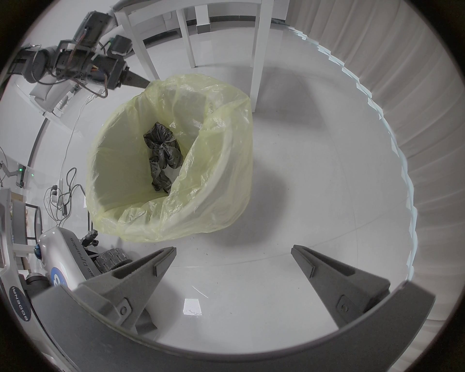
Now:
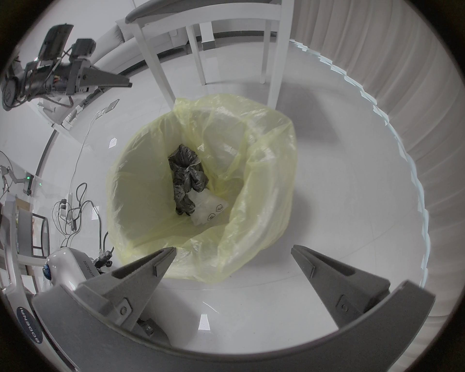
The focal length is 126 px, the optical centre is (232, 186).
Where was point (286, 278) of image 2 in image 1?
[261, 260]
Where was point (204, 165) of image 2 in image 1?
[179, 142]
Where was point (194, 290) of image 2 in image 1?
[173, 266]
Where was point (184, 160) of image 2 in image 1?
[160, 137]
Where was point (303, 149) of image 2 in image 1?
[286, 133]
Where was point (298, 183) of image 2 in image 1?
[278, 166]
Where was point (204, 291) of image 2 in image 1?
[181, 268]
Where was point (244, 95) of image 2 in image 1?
[232, 78]
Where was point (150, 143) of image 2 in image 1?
[126, 121]
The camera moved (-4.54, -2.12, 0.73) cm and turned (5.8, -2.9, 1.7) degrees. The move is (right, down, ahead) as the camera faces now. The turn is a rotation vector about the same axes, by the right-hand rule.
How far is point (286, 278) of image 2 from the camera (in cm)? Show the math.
Same point in image 1: (261, 260)
Lens distortion: too large to triangulate
Depth ~ 28.3 cm
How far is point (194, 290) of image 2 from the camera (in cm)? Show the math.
Same point in image 1: (173, 266)
Lens distortion: too large to triangulate
Depth ~ 28.8 cm
